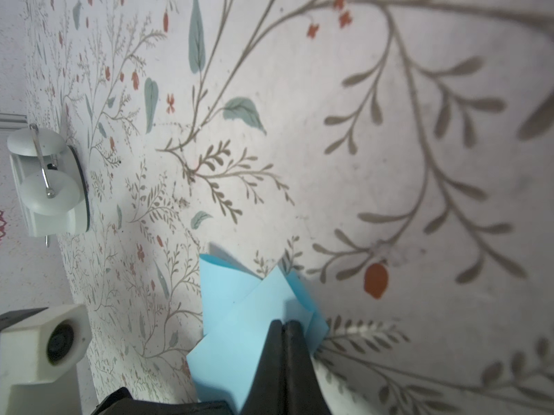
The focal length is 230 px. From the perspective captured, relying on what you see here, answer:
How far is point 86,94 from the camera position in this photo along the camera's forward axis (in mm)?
239

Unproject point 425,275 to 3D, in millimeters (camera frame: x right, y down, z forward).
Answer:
(40, 17, 61)

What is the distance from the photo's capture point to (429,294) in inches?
2.41

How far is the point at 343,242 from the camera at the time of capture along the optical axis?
76mm

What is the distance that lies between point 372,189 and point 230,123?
67 mm

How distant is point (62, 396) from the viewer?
0.498 ft

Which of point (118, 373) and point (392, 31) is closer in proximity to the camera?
point (392, 31)

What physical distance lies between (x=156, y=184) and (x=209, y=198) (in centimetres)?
6.3

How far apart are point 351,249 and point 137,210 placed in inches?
7.34

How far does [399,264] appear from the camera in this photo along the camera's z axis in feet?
0.214

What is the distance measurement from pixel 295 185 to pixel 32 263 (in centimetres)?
82.8

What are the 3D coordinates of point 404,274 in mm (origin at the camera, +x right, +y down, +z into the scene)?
(36, 18, 65)

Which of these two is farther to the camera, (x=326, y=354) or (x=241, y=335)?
(x=241, y=335)

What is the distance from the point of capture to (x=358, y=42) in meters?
0.062

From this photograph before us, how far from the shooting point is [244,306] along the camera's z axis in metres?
0.115

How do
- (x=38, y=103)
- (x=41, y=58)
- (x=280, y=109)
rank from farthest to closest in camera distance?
(x=38, y=103) → (x=41, y=58) → (x=280, y=109)

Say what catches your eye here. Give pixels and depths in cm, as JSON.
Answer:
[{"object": "clock", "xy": [46, 187], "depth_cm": 26.4}]

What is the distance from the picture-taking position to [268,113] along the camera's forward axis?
8.8 cm
